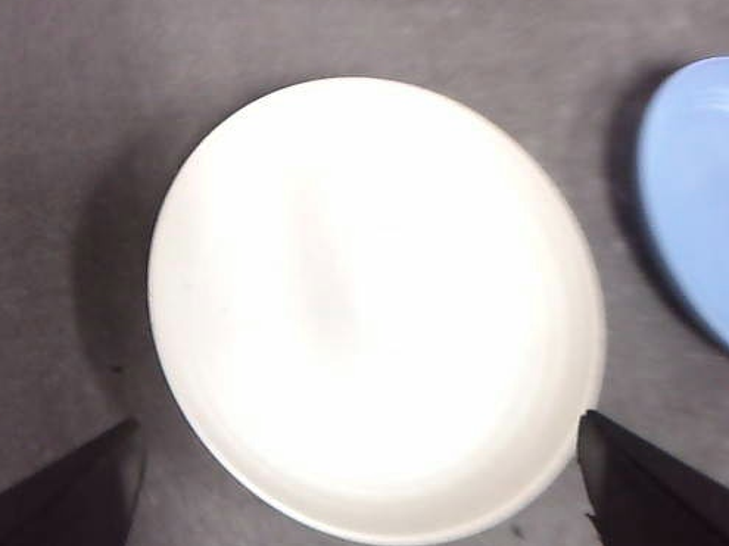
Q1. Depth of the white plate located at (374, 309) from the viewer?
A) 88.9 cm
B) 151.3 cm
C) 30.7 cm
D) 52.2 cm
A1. C) 30.7 cm

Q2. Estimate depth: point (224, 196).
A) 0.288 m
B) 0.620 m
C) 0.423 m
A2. A) 0.288 m

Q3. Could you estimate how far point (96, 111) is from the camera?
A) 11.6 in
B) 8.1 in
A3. A) 11.6 in

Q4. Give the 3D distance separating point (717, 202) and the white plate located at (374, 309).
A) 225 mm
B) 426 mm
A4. A) 225 mm

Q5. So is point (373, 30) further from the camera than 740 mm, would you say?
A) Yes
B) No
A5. B) No

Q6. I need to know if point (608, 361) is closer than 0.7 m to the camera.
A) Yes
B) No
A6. A) Yes

